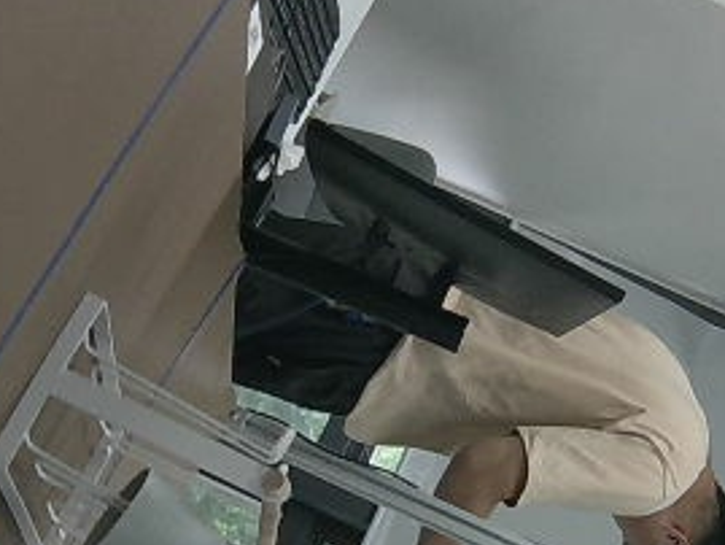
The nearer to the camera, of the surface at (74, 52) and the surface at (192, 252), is the surface at (74, 52).
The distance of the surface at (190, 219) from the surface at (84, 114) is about 11.2 in.
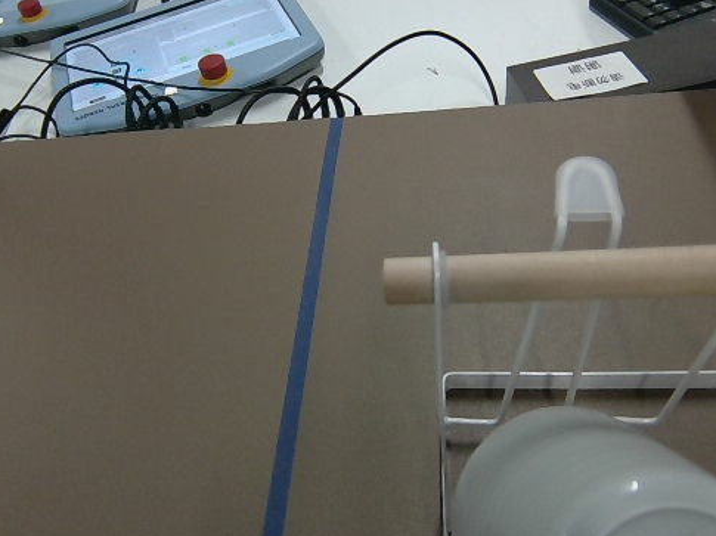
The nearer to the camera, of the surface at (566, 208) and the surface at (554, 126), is the surface at (566, 208).
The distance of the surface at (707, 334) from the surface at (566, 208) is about 7.5 in.
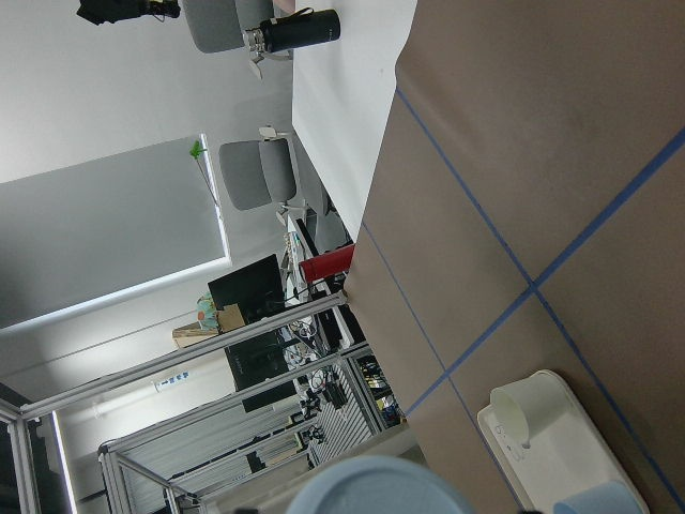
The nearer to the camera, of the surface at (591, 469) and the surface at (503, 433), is the surface at (591, 469).
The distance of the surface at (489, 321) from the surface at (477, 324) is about 1.6 in.
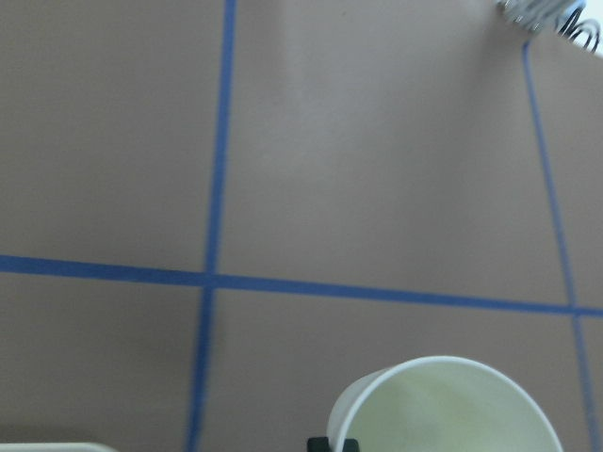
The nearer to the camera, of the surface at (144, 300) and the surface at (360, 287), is the surface at (144, 300).
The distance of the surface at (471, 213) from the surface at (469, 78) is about 6.9 in.
